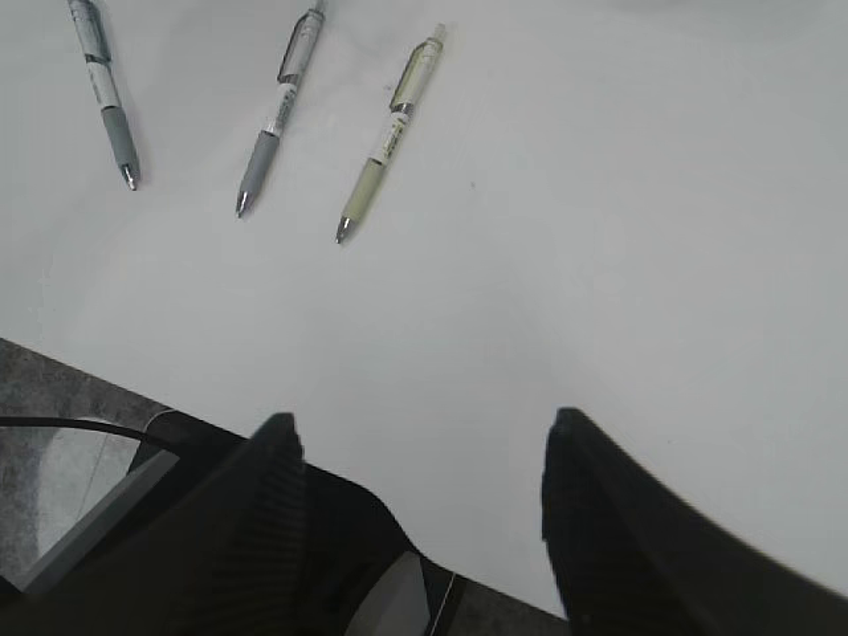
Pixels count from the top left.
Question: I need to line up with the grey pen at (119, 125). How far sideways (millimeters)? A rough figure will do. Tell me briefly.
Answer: Looks like 184 mm to the left.

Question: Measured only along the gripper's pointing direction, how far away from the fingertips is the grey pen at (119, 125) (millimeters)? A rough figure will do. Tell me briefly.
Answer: About 329 mm.

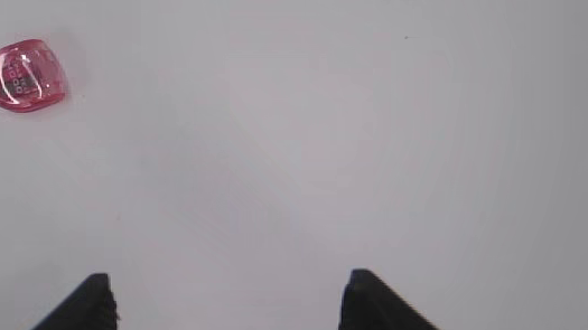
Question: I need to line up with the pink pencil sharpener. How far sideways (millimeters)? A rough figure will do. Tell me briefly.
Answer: Looks like 109 mm to the left.

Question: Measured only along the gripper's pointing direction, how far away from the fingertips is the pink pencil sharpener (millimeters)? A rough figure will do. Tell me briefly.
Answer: About 202 mm.

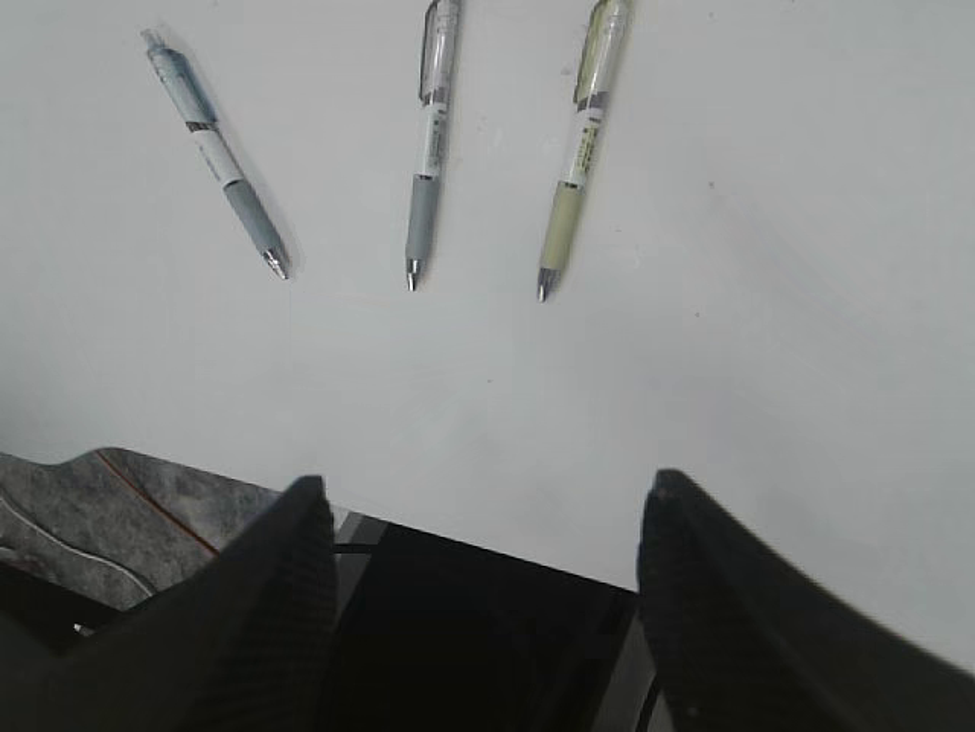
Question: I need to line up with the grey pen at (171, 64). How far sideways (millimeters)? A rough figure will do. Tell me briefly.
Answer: Looks like 155 mm to the left.

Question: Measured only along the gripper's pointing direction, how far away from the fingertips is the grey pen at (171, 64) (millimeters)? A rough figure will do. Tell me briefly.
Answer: About 317 mm.

